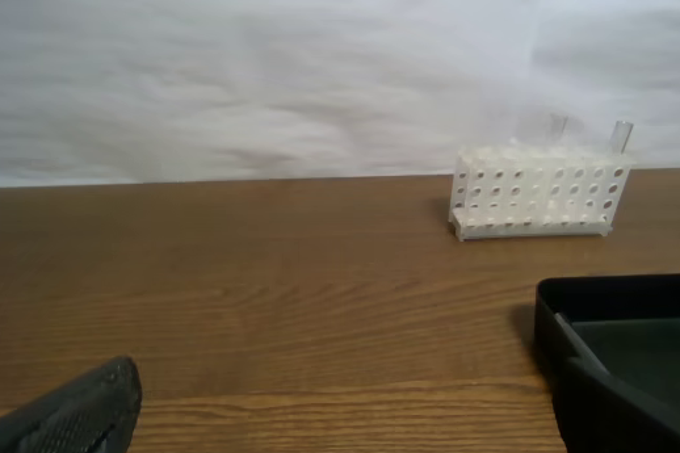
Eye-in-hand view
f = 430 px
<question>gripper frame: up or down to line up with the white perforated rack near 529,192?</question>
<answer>It's down.</answer>
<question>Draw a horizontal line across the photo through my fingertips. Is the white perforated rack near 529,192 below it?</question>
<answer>No.</answer>
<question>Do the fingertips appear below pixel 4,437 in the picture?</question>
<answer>No.</answer>
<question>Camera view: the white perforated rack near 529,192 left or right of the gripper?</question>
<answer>I'd say right.</answer>
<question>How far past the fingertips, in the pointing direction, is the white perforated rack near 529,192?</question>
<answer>Approximately 0.367 meters.</answer>
